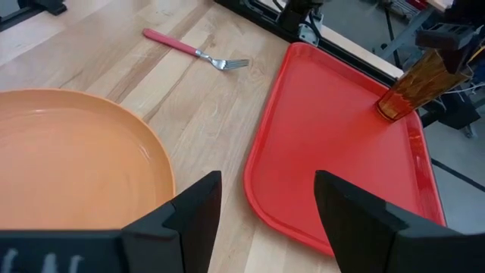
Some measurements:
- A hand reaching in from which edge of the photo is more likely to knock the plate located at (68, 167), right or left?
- Left
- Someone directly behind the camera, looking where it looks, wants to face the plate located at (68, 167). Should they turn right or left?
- Left
